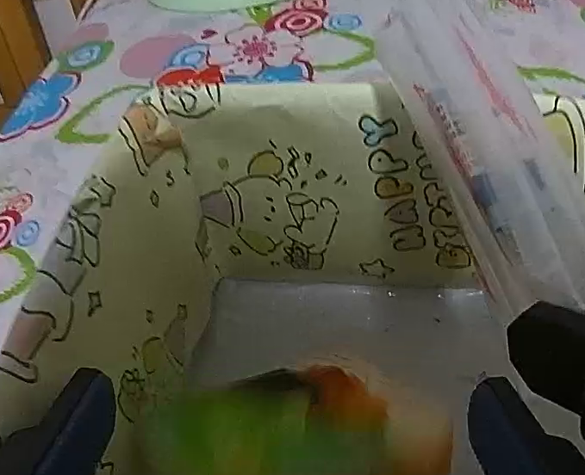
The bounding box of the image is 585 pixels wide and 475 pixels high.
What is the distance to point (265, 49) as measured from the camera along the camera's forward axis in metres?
0.371

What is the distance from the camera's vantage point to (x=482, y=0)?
41.7cm

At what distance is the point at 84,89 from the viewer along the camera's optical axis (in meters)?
0.358

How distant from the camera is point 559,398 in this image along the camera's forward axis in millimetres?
83

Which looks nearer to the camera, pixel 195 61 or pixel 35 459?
pixel 35 459

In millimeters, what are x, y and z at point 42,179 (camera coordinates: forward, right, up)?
(293, -150, 35)

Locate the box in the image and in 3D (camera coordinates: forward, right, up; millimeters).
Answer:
(77, 254), at (122, -53, -4)

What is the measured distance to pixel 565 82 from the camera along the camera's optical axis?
0.326 meters

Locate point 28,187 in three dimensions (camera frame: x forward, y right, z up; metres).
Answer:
(0.290, -0.158, 0.030)

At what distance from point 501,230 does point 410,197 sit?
7.7cm

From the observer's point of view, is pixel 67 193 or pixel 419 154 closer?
pixel 419 154

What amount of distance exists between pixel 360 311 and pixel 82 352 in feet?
0.376

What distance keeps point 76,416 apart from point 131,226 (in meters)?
0.068

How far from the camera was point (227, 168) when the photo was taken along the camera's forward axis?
175mm

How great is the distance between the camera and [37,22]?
0.606 meters

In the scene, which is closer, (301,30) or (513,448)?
(513,448)

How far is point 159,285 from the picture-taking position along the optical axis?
0.537 ft

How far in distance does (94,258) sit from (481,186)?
0.094m
